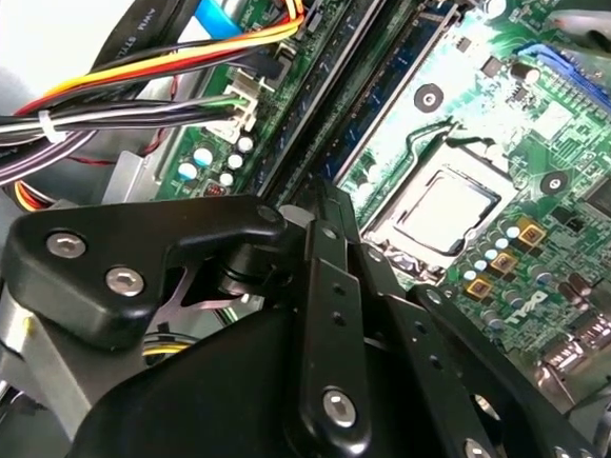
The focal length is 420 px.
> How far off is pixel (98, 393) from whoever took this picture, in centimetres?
6.2 centimetres
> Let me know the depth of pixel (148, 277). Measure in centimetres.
7.4 centimetres
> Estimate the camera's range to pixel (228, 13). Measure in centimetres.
15.6 centimetres
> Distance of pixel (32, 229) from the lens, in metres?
0.071 metres
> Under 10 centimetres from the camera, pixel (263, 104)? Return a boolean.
false
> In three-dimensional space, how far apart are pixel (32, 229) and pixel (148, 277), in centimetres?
2.2 centimetres
